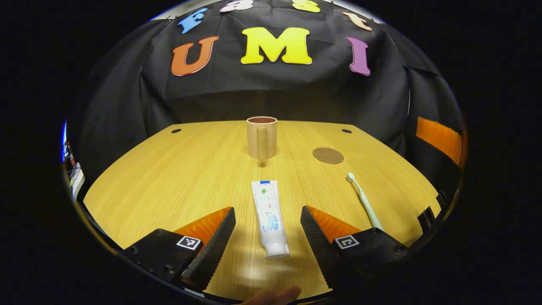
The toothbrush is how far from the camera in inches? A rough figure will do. 10 inches.
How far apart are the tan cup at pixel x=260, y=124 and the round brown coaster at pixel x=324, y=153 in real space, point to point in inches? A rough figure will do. 8 inches.
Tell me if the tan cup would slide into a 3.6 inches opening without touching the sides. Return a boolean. True
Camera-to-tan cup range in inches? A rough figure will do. 11 inches.
